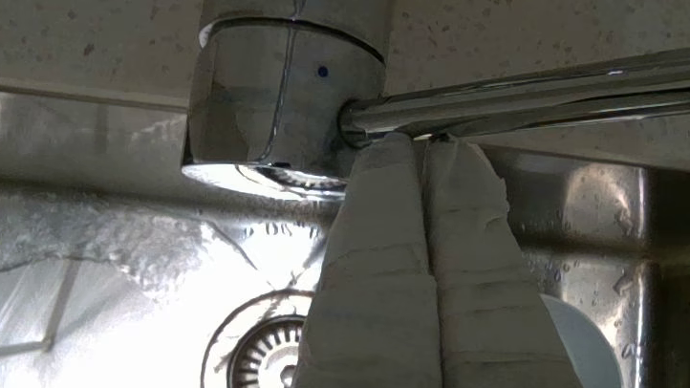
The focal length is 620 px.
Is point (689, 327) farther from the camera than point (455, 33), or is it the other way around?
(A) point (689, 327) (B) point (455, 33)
(A)
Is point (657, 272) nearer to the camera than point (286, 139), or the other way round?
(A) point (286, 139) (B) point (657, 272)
(A)
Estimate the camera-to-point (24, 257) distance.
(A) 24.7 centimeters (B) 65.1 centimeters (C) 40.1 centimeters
(C)
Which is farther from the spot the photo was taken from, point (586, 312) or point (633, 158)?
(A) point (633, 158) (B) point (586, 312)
(B)
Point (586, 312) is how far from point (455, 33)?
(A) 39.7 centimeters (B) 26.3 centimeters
(B)
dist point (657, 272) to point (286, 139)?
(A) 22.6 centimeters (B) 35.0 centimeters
(B)
